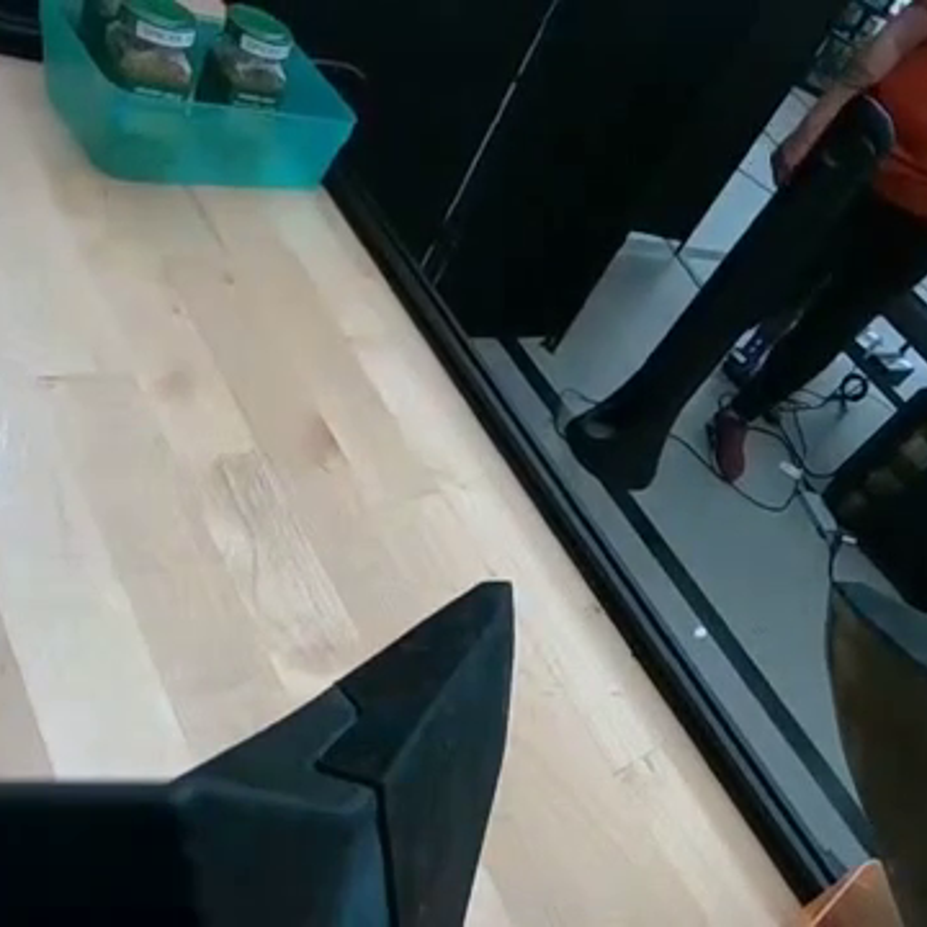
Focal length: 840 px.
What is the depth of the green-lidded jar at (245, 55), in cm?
54.9
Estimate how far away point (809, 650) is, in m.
2.012
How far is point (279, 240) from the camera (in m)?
0.604
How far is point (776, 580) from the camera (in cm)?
212.6
